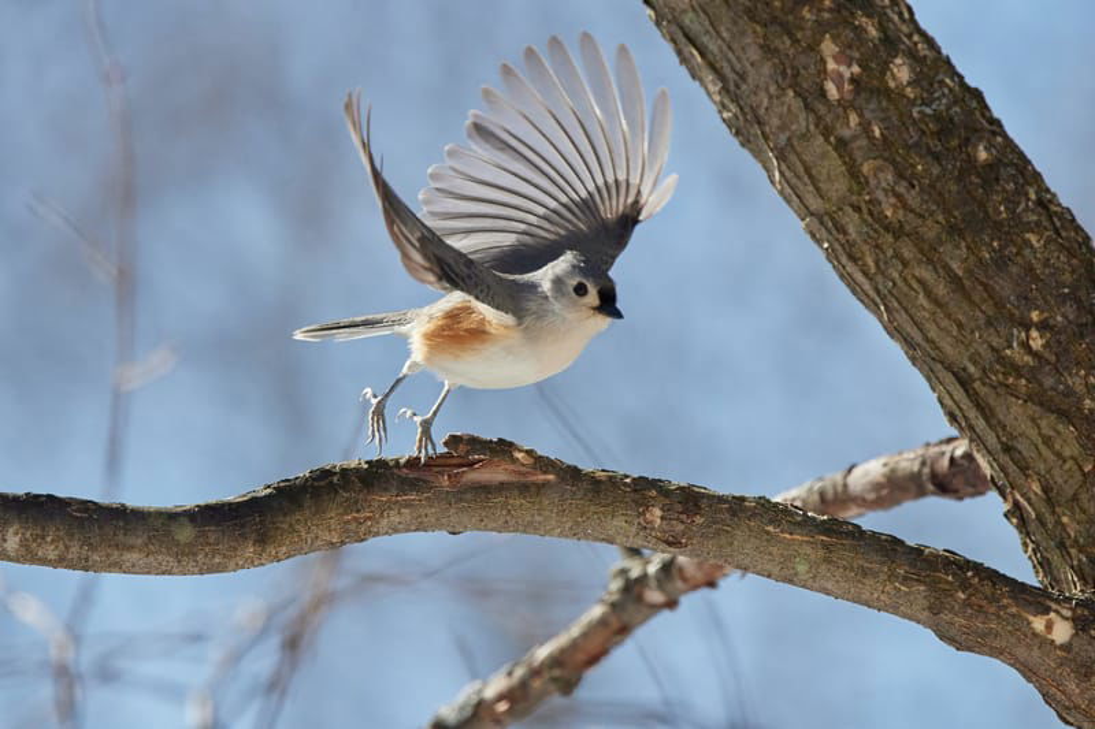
In camera coordinates, the bird at (519, 226) has a depth of 60 centimeters.
